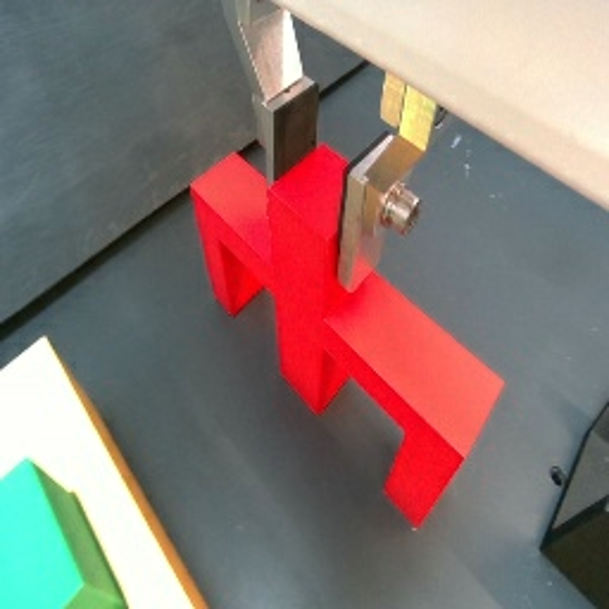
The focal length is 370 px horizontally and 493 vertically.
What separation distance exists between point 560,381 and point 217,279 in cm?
20.3

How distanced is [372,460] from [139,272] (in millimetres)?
178

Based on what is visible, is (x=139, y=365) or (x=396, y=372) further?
(x=139, y=365)

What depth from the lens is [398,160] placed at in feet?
0.368

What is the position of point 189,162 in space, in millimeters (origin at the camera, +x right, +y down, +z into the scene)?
(-82, -83, 283)

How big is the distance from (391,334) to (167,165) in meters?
0.203

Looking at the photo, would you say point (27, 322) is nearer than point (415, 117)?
No

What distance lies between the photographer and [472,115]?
0.061m

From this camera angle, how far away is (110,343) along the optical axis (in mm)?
227

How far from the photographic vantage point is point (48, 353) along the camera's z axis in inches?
6.26

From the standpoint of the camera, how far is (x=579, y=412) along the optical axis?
20.2 cm

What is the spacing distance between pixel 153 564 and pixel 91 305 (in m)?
0.163

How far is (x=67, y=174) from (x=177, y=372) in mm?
125

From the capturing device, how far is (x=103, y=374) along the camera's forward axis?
0.711 ft

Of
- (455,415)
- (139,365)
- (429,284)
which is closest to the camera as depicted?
(455,415)

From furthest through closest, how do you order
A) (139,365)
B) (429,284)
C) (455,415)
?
(429,284) > (139,365) > (455,415)

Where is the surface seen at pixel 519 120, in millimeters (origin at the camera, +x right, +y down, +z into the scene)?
(34, -21, 56)

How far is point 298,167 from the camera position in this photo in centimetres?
14.5

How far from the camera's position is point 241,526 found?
0.176 m

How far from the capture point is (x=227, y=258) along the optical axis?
0.683 feet

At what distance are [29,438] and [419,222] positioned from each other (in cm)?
24.9

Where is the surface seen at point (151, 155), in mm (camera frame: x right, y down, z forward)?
(-106, -82, 268)
